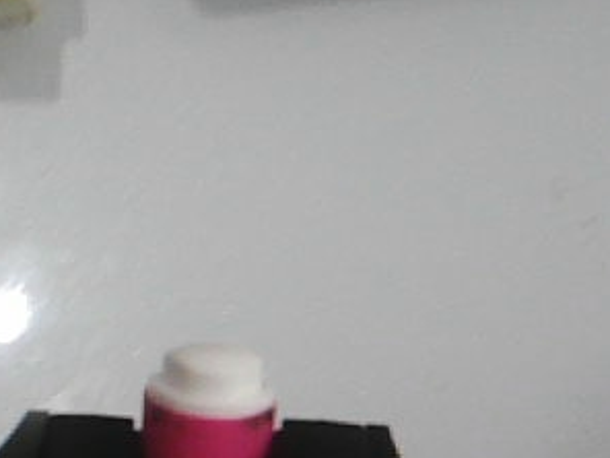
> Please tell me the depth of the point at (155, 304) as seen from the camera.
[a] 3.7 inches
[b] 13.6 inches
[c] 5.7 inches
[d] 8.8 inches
b
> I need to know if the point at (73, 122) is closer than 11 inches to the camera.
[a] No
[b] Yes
a
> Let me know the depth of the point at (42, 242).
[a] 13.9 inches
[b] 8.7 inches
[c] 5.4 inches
a
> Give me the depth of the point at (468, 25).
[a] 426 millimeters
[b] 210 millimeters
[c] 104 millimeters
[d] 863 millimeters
a
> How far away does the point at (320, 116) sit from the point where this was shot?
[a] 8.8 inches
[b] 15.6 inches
b
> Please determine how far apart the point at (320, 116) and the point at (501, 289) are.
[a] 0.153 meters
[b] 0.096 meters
b
